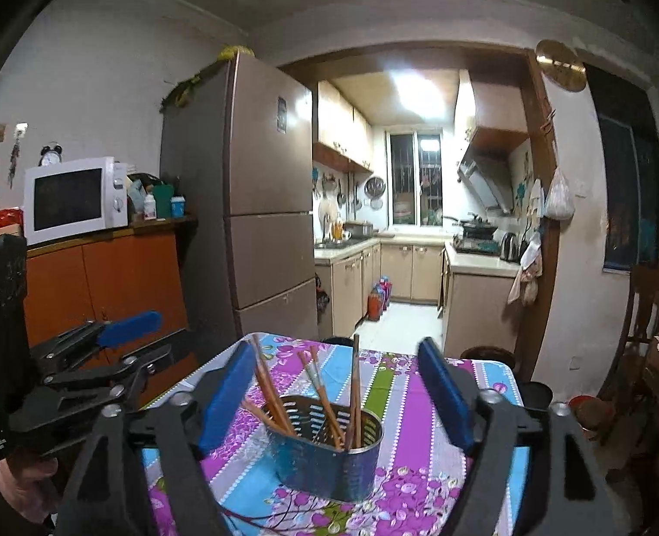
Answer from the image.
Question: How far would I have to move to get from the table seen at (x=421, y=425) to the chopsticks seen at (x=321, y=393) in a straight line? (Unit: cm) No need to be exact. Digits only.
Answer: 25

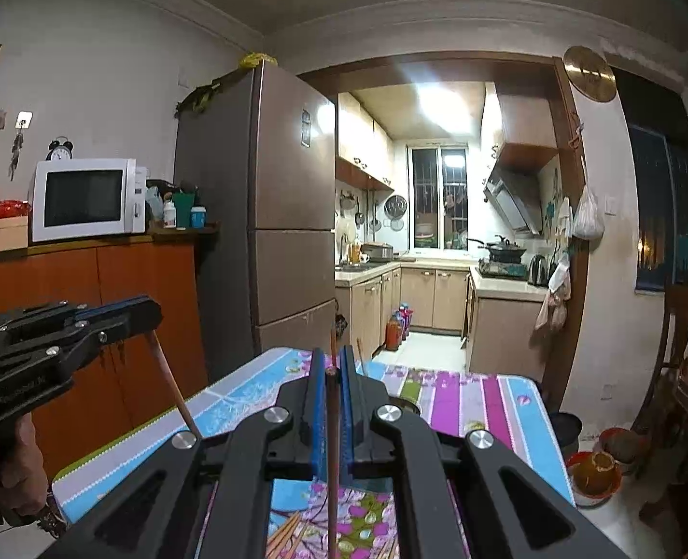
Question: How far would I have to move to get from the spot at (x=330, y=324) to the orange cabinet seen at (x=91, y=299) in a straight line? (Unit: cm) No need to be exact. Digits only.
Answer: 111

